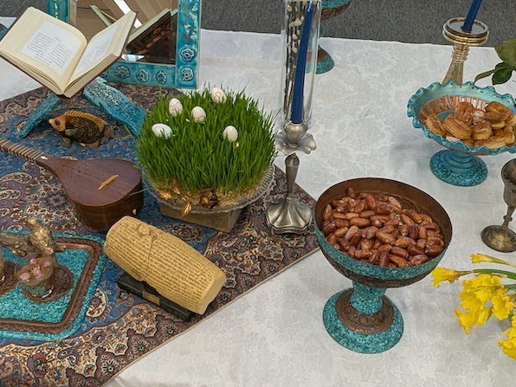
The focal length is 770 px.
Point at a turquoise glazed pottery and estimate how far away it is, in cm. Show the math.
Pixel: (371, 281)
Edges: (356, 351), (392, 181)
Apparent size = √((392 − 356)² + (351 − 181)²) = 174 px
Physical size ≈ 27.2 cm
Depth = focal length × physical size ÷ apparent size = 770 × 27.2 ÷ 174 = 120.4 cm
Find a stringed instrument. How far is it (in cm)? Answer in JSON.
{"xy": [75, 176], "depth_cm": 136.9}
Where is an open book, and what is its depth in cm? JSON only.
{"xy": [62, 50], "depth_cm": 158.7}
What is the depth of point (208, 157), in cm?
127.3
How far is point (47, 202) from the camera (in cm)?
142.8
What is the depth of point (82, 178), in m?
1.36
